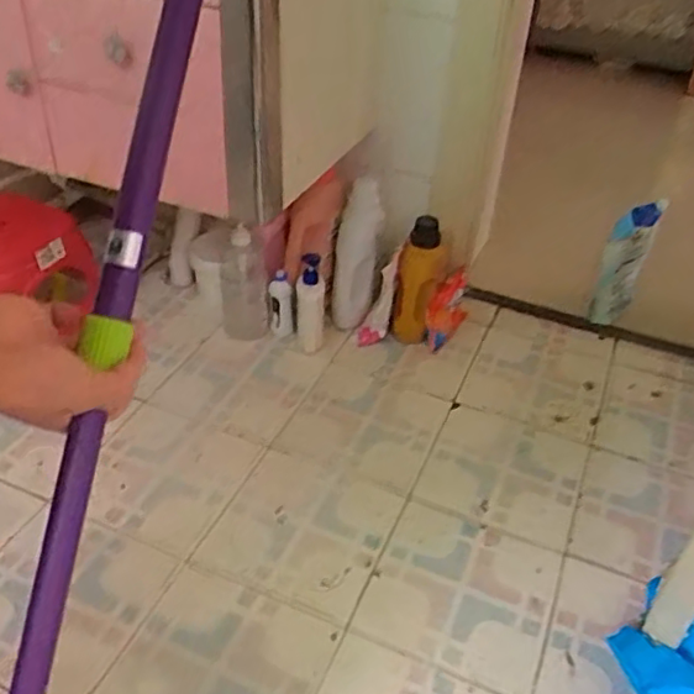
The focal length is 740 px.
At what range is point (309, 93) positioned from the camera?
1162 mm

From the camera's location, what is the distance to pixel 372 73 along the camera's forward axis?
49.52 inches

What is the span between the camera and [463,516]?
106.4 centimetres

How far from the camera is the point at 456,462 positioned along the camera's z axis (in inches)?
45.45

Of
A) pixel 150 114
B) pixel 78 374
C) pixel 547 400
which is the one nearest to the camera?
pixel 78 374

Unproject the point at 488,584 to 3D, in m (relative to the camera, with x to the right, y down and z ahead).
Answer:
(0.189, 0.318, 0.986)

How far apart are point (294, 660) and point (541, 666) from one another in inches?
11.94

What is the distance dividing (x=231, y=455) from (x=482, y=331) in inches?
20.93

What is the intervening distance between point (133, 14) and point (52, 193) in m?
0.716

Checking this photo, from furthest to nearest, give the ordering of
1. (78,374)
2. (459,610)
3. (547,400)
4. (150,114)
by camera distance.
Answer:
(547,400) → (459,610) → (150,114) → (78,374)

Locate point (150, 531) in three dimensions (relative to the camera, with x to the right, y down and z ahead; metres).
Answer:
(-0.284, 0.267, 1.063)

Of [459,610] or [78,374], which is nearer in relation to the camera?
[78,374]

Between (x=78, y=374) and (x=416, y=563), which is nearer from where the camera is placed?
(x=78, y=374)

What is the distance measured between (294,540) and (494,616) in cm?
28.7

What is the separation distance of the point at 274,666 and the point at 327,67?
0.878 meters

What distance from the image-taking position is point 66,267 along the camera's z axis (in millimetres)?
1287

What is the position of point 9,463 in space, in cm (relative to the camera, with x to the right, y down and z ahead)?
(-51.6, 17.8, 112.6)

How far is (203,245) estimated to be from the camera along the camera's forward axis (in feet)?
4.490

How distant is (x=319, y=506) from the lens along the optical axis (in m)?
1.093

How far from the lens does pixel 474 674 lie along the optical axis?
0.892 meters

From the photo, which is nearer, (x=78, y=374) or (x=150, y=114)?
(x=78, y=374)

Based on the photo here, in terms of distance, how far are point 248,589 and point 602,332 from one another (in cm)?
76.5

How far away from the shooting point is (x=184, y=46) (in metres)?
0.504
